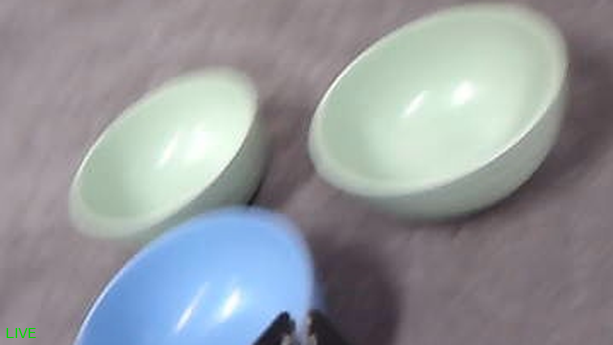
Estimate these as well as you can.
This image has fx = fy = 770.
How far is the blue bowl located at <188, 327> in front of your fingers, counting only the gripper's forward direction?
roughly 257 millimetres
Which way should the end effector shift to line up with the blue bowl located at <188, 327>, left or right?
left
